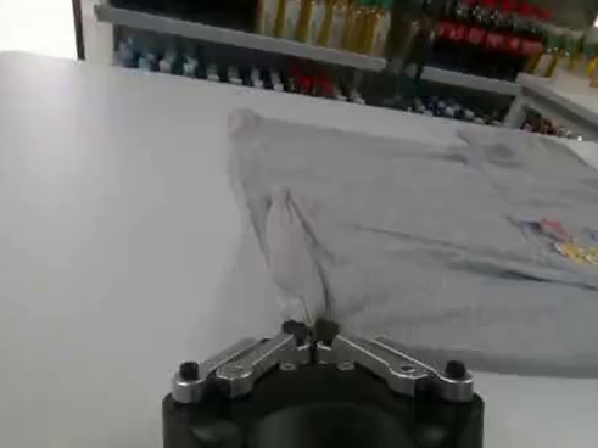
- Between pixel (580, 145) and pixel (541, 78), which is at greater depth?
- pixel (541, 78)
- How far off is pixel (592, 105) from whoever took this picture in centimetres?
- 109.3 centimetres
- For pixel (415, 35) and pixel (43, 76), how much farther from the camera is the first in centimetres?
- 75.9 centimetres
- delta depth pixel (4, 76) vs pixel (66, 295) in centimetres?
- 22.0 centimetres
